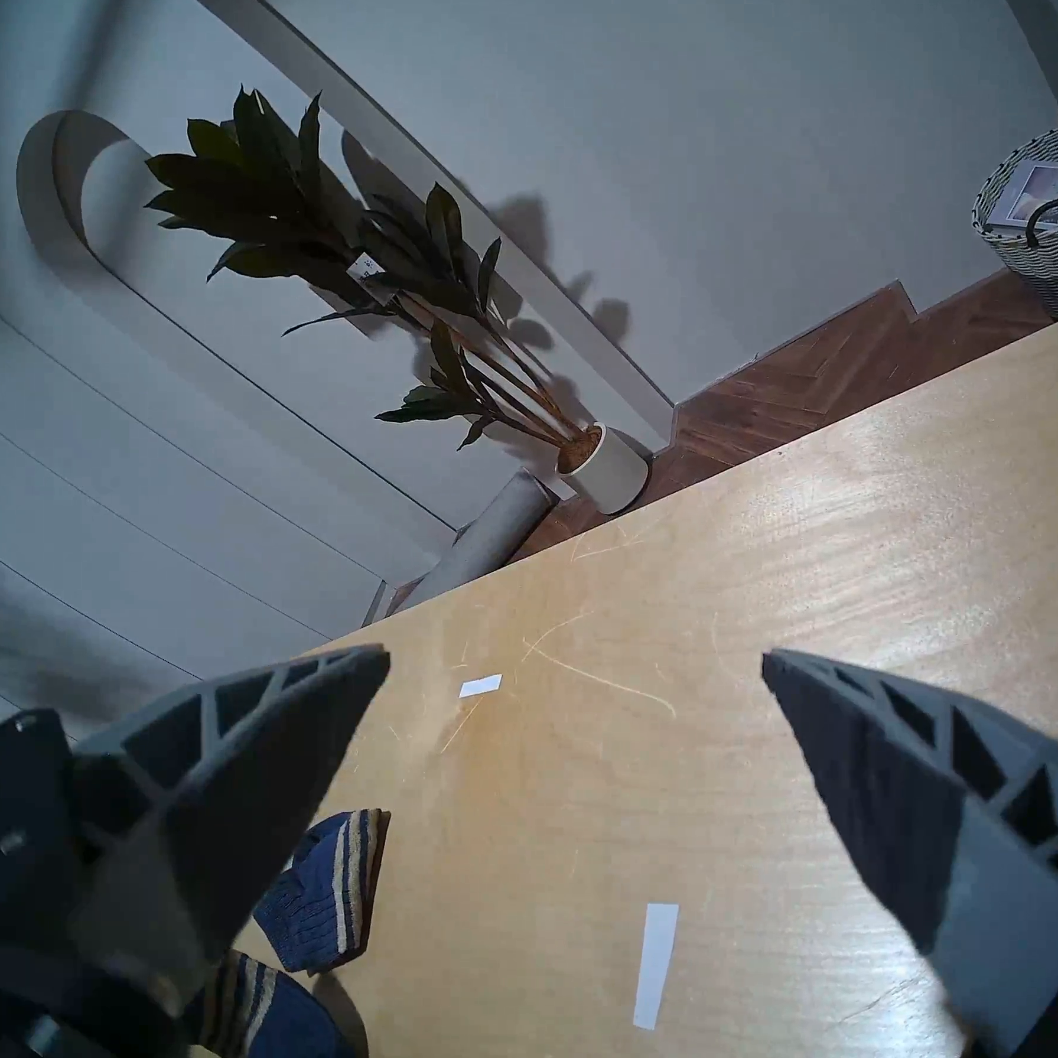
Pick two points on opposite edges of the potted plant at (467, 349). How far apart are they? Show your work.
Real span: about 148.2 cm
Opposite edges: (189, 122), (640, 490)
Span in pixels = sqrt((640 - 189)^2 + (490 - 122)^2) = 582 px
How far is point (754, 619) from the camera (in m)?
0.25
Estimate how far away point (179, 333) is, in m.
2.13
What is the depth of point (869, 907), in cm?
15.4
